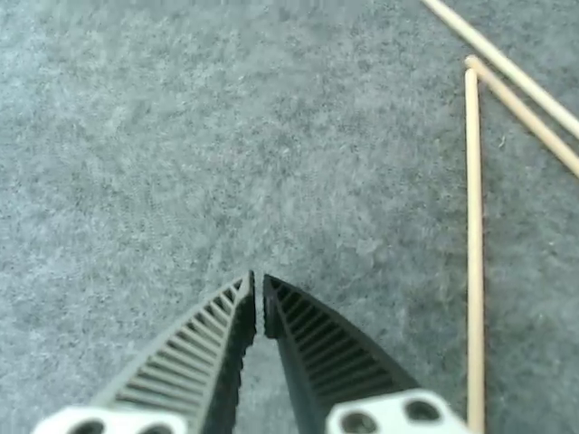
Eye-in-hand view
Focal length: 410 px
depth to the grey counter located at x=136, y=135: 19.2cm
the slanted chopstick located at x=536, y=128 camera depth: 19.0cm
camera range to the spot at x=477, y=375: 15.7cm
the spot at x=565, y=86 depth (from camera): 19.9cm
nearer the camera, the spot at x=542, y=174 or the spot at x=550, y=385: The spot at x=550, y=385
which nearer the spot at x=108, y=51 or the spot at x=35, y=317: The spot at x=35, y=317
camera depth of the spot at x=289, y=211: 18.0cm
